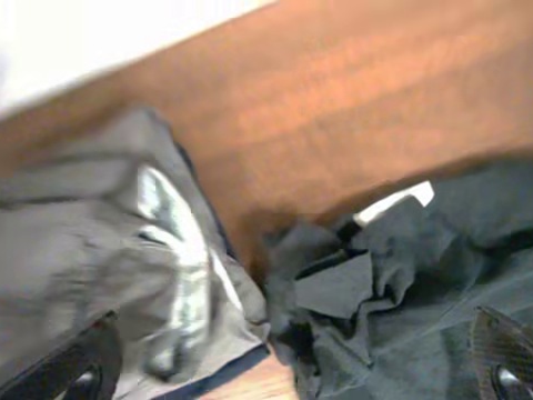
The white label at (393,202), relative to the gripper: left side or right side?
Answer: Right
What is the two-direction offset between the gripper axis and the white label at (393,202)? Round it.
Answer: Right by 4 in, down by 3 in
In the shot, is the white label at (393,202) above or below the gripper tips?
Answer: Above
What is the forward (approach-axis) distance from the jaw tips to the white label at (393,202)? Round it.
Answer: Roughly 10 in
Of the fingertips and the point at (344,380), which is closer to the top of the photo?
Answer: The fingertips
